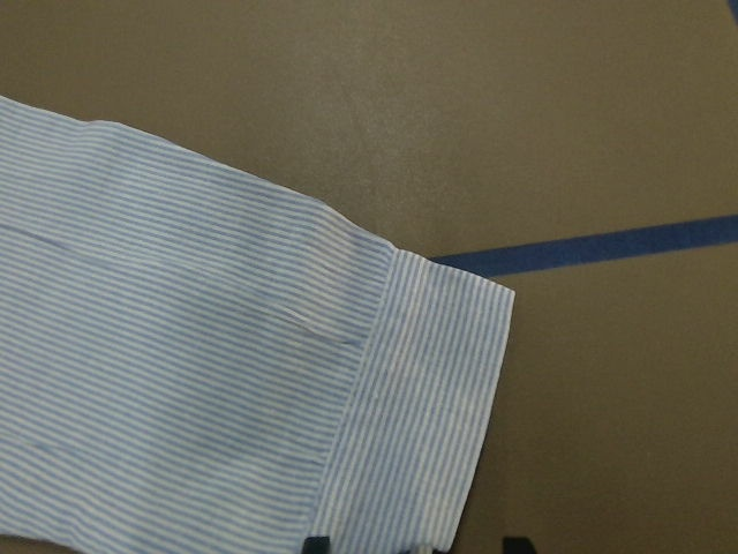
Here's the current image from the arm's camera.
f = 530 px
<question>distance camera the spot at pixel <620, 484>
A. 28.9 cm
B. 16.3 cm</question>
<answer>B</answer>
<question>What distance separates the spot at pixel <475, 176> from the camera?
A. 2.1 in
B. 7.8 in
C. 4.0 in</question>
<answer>B</answer>
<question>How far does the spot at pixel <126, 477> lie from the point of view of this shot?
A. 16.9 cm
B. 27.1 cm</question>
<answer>A</answer>
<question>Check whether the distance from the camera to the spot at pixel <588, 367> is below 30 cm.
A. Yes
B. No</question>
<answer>A</answer>
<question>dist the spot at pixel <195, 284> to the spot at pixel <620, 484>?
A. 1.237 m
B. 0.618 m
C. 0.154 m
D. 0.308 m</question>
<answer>C</answer>
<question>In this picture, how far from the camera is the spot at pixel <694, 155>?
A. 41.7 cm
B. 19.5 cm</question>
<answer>B</answer>
